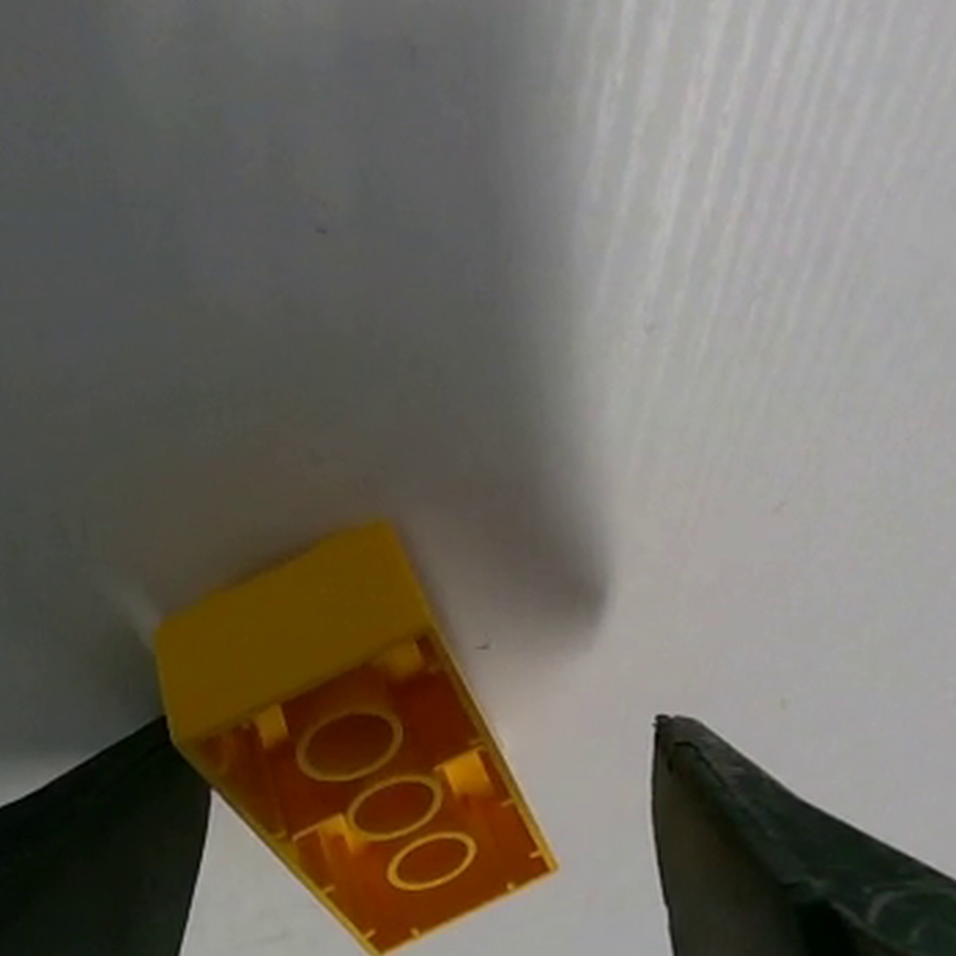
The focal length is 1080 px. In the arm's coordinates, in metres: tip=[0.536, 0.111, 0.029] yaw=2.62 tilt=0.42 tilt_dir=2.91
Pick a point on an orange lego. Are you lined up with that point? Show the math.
Orange lego: pixel (354, 779)
Where the gripper would land: (425, 736)
Offset right in the image ≈ -0.013 m
Offset up in the image ≈ 0.010 m (as if seen from straight overhead; perspective puts the point's pixel below the landing spot)
Image right, in the arm's axes = (cos(yaw), sin(yaw)) = (cos(2.62), sin(2.62)) = (-0.867, 0.498)
Image up, in the arm's axes = (-sin(yaw), cos(yaw)) = (-0.498, -0.867)
Move = offset right · image right + offset up · image up = -0.013 · (-0.867, 0.498) + 0.010 · (-0.498, -0.867) = (0.006, -0.015) m
New position = tip + move = (0.536, 0.111) + (0.006, -0.015) = (0.542, 0.096) m
Length of the move = √(0.006² + (-0.015)²) = 0.016 m
Lined up (within 0.02 m)? 0.016 < 0.02, so yes
